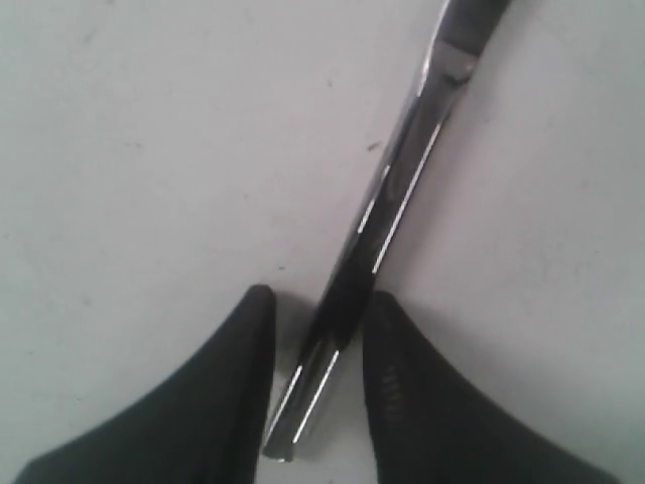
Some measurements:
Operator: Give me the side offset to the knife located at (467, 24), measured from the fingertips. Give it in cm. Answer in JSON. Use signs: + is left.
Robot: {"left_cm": -3.3}
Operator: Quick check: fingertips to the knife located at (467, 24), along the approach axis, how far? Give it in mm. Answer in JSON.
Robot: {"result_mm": 18}
